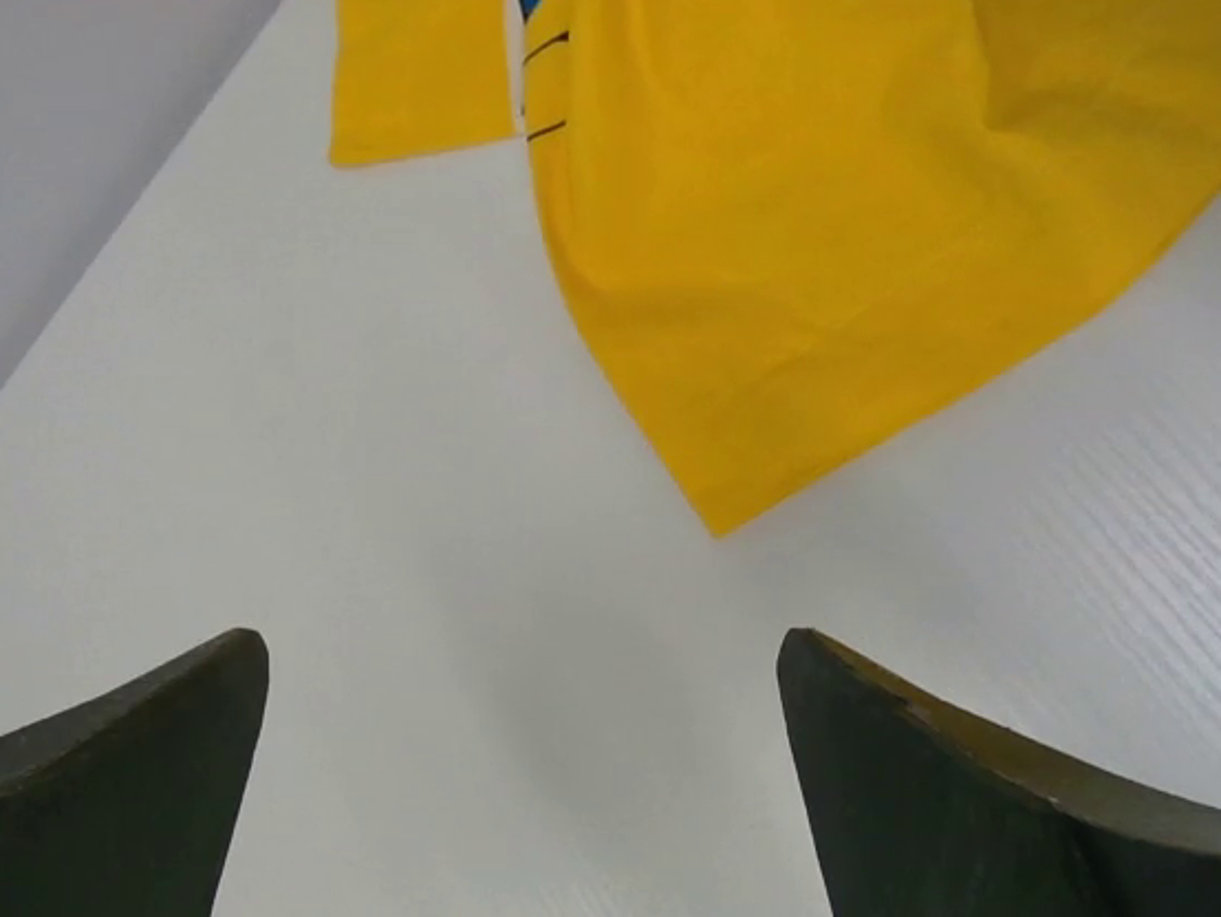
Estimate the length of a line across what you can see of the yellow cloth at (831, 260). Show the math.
Actual size ≈ 19.8 cm
Opposite edges: (554, 260), (1151, 260)
Size in the image = 1151 - 554 = 597 px
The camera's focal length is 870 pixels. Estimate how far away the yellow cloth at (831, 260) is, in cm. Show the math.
Distance from the camera = focal length * actual size / size in the image = 870 * 19.8 / 597 = 28.9 cm
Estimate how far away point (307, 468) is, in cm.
40.6
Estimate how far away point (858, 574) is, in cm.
28.9
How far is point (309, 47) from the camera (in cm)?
41.7
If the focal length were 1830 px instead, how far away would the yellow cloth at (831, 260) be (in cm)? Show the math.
Distance from the camera = focal length * actual size / size in the image = 1830 * 19.8 / 597 = 60.7 cm
